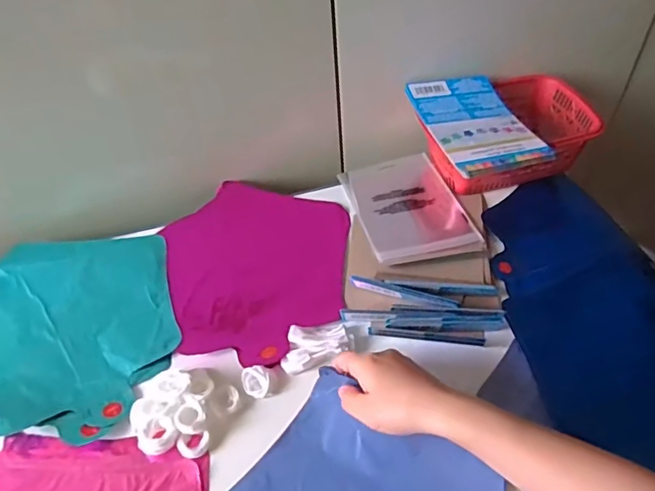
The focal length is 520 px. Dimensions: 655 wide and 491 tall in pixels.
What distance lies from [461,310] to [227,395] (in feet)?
0.765

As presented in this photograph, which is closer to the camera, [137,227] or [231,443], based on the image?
[231,443]

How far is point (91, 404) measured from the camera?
1.613ft

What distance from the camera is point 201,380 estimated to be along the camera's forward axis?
0.487m

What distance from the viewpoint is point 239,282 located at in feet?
1.916

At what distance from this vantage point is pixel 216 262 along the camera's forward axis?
1.984 ft

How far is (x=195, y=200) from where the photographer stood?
0.740 m

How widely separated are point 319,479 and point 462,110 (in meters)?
0.449

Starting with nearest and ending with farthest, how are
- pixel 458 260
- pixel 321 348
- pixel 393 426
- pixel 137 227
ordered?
pixel 393 426 < pixel 321 348 < pixel 458 260 < pixel 137 227

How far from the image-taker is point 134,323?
1.822 ft

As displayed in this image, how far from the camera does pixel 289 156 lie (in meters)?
0.761

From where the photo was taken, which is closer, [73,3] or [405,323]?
[405,323]

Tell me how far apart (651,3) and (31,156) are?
81.5 centimetres

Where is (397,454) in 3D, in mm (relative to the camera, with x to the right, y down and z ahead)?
(61, 177, 432)

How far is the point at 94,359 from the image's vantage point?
0.530 metres

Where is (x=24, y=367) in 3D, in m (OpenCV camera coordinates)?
(-0.278, 0.115, 0.527)

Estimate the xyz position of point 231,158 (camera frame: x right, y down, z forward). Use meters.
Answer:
(-0.128, -0.119, 0.744)

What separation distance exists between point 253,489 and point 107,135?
45.5 cm

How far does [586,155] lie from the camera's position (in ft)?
4.627

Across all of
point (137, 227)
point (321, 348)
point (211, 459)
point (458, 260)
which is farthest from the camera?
point (137, 227)

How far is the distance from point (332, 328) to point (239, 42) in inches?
15.96

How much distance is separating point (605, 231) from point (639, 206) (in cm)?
89.1

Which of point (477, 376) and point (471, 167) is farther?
point (471, 167)
